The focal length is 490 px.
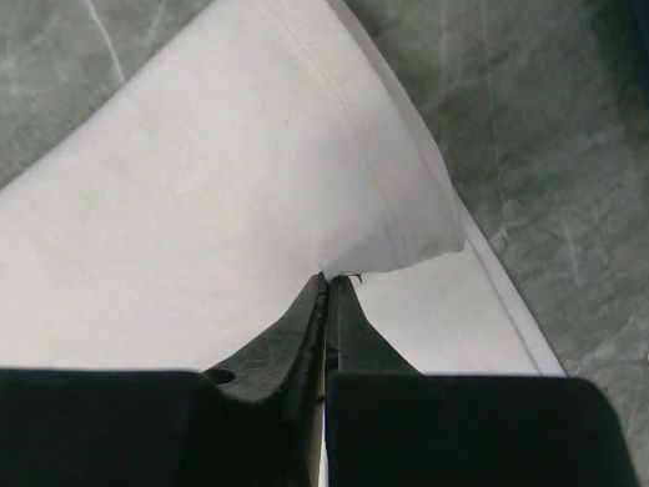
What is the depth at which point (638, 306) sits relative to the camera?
0.183 m

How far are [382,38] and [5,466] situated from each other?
0.501 ft

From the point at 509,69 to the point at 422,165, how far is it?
42mm

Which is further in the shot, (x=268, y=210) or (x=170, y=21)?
(x=268, y=210)

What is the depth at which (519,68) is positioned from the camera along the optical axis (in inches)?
6.12

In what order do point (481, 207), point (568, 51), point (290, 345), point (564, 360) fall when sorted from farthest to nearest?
point (564, 360) → point (481, 207) → point (568, 51) → point (290, 345)

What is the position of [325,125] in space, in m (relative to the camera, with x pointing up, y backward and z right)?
(0.041, -0.169, 0.000)

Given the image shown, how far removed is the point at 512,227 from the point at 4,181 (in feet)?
0.617

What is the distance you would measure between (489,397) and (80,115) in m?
0.180

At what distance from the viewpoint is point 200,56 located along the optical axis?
16.2cm

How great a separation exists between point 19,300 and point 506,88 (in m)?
0.204

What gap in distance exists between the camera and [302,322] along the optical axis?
0.105 meters

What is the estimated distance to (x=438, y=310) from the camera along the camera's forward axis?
0.195 m

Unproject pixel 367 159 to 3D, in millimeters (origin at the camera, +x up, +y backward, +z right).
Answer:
(30, -171, 15)

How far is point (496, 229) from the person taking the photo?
0.176 metres

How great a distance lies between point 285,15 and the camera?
0.506 ft

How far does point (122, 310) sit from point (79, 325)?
0.021 m

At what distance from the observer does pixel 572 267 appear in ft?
0.588

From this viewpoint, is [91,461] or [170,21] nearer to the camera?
[91,461]

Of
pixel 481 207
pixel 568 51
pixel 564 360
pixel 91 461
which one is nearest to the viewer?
pixel 91 461

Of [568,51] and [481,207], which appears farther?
[481,207]

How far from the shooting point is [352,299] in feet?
0.403

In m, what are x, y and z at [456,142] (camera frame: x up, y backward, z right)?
(0.035, -0.166, 0.045)
